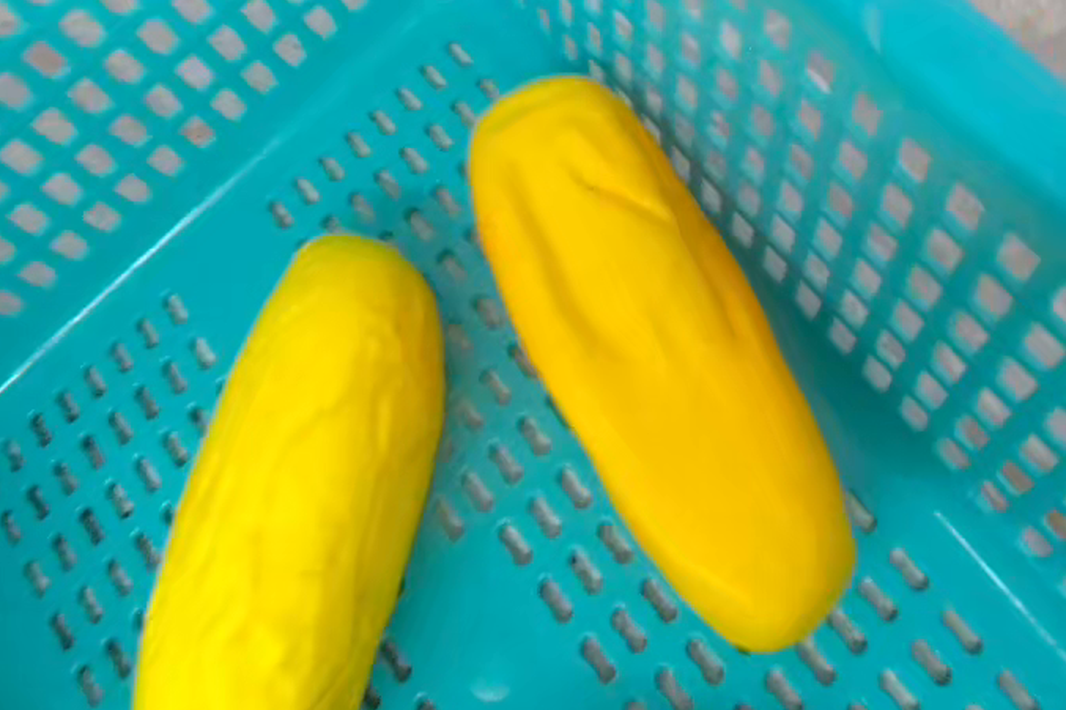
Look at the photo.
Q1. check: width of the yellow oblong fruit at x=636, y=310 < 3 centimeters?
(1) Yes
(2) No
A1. (2) No

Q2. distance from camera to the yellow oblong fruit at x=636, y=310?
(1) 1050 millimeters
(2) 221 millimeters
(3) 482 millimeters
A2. (2) 221 millimeters

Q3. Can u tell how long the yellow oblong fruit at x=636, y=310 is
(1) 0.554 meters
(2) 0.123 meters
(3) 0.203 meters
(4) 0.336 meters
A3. (2) 0.123 meters

